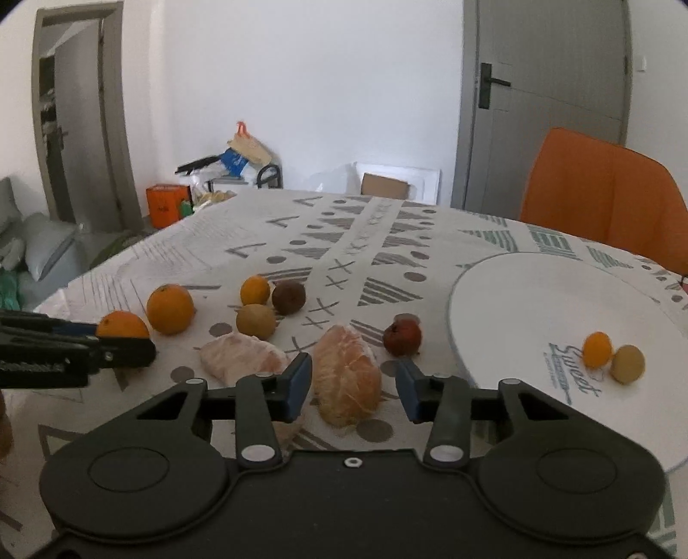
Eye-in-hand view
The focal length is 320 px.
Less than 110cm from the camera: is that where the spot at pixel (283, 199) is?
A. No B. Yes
B
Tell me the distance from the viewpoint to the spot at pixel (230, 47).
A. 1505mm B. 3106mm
A
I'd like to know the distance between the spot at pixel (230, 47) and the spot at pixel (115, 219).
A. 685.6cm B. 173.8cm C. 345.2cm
B
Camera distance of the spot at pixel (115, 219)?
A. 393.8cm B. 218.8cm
B
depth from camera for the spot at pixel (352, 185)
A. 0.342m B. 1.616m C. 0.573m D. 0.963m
B
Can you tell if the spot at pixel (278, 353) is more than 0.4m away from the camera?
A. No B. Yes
A
